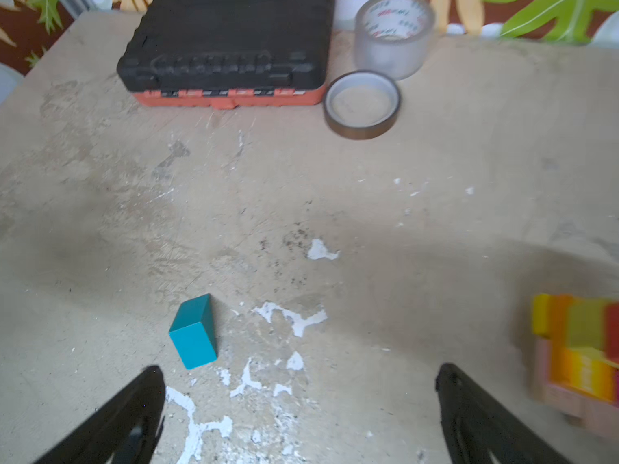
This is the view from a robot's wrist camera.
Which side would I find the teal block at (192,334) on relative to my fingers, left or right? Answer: I'm going with left.
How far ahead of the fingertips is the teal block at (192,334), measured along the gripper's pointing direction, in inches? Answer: About 4.4 inches, forward only.
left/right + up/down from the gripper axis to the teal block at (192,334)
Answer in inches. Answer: You'd move 3.5 inches to the left and 3.8 inches down.
